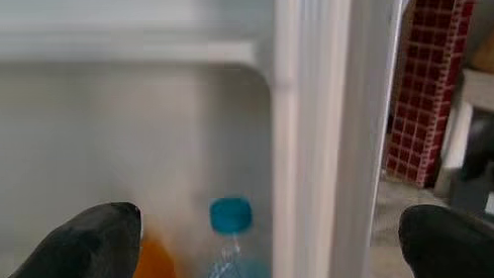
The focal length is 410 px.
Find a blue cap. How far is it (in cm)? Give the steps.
Position in the image: (230, 213)
Opposite edges: (210, 215), (251, 215)
Apparent size = 251 - 210 = 41 px
Actual size ≈ 2.6 cm
Depth = focal length * actual size / apparent size = 410 * 2.6 / 41 = 26.0 cm
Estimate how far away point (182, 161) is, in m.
0.289
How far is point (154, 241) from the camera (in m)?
0.323
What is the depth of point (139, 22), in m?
0.240
